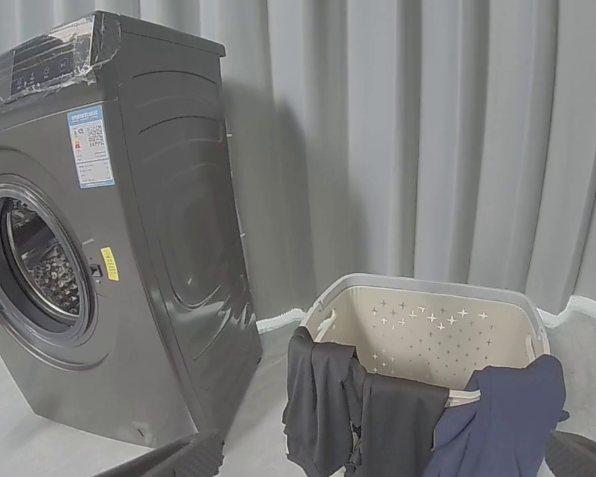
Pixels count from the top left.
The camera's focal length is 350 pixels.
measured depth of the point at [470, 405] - 0.400 meters
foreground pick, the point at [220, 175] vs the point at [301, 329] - the point at [301, 329]
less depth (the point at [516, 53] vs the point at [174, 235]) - the point at [174, 235]
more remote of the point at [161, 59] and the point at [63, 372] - the point at [63, 372]
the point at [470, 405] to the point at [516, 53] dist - 0.900 meters
